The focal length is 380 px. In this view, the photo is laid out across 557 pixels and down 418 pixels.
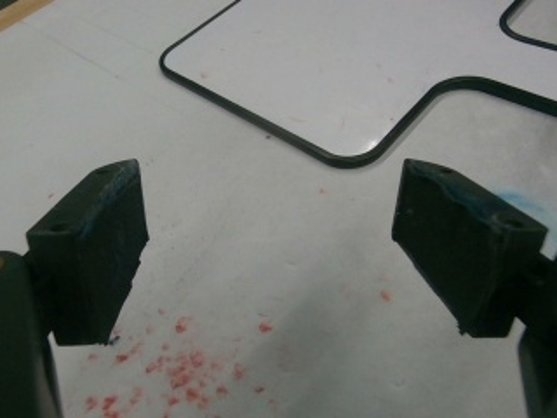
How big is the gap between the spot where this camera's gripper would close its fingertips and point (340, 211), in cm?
6.3

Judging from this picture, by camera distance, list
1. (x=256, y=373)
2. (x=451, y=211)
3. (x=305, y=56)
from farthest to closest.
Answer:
(x=305, y=56) → (x=256, y=373) → (x=451, y=211)

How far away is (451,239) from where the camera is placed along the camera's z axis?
3.57 inches

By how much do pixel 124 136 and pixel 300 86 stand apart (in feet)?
0.333

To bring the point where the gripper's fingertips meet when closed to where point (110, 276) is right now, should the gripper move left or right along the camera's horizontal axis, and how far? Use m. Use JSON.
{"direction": "left", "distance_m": 0.035}

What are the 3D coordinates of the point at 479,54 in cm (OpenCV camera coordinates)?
(10.4, -8.0, 20.3)

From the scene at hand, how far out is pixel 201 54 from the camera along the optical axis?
236 mm

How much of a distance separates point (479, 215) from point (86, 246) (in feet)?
0.269

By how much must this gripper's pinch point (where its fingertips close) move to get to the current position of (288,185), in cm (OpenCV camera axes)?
(0.7, -0.6, 6.6)

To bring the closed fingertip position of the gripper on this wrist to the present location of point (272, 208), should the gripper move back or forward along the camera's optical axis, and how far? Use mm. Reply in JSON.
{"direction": "forward", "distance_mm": 60}

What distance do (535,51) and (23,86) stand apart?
310mm

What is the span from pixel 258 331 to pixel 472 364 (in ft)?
0.232

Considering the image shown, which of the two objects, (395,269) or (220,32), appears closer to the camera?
(395,269)

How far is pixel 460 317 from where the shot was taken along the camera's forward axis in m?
0.089

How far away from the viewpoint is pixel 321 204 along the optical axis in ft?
0.544

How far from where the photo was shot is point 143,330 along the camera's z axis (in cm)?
14.1

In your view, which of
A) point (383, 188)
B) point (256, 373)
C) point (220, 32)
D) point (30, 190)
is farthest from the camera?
point (220, 32)

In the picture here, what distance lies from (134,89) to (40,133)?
0.062 metres

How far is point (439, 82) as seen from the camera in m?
0.195

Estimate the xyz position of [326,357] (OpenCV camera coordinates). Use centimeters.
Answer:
(1.6, 5.1, 13.0)

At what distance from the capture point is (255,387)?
0.415 ft

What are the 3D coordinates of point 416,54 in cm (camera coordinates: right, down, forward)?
(7.4, -8.3, 21.0)

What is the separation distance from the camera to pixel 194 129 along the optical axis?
20.2 centimetres

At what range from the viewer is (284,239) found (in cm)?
15.8

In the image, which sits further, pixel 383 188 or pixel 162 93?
pixel 162 93

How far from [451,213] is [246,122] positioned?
13.3 centimetres
